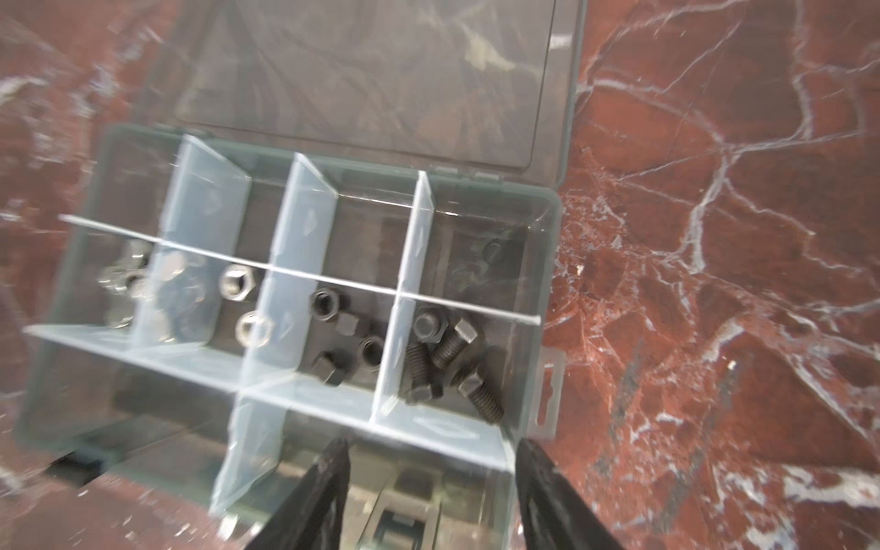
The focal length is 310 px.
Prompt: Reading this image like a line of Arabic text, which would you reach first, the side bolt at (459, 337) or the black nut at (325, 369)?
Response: the side bolt

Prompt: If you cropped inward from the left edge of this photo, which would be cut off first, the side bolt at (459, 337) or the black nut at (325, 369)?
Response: the black nut

